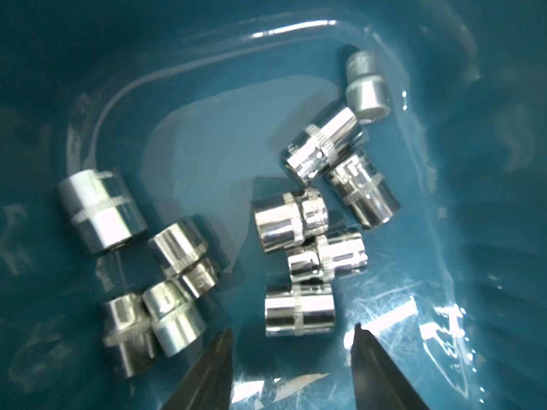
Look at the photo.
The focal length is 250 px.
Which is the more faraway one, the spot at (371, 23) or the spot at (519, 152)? the spot at (371, 23)
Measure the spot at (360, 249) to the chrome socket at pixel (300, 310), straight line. 0.030 metres
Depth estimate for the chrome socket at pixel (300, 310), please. 0.092 metres
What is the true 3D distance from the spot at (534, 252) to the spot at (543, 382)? 0.051 metres
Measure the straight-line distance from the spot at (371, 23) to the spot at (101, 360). 0.152 metres
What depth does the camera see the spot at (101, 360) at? 0.091 metres
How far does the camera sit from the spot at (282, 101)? 0.106 metres
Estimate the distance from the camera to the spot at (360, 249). 0.093 metres
